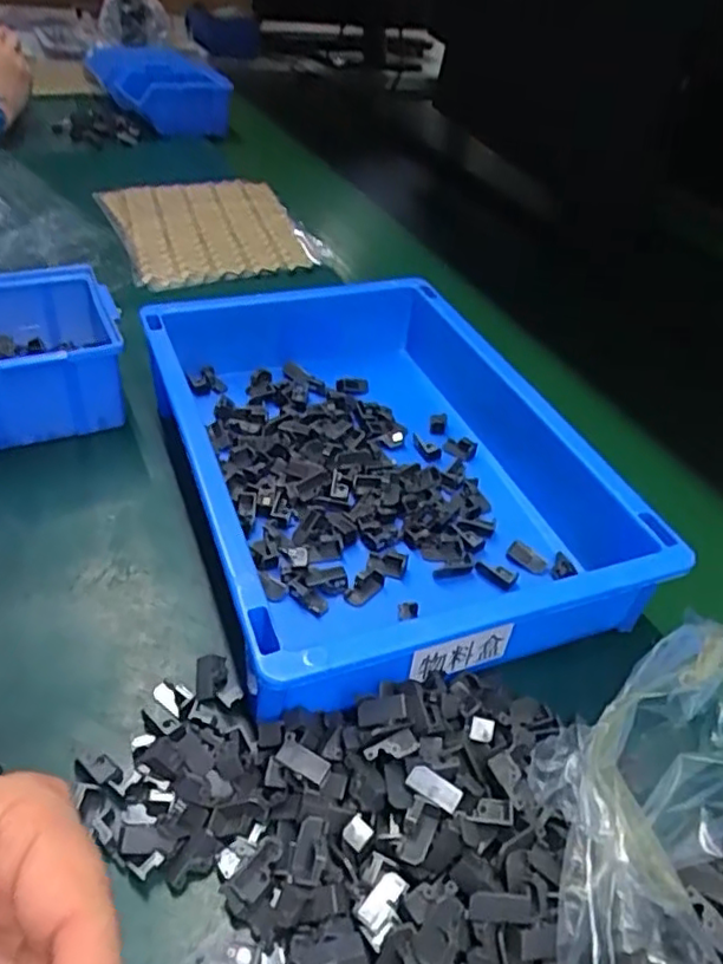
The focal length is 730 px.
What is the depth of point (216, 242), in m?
0.702
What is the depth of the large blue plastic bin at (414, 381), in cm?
42.6
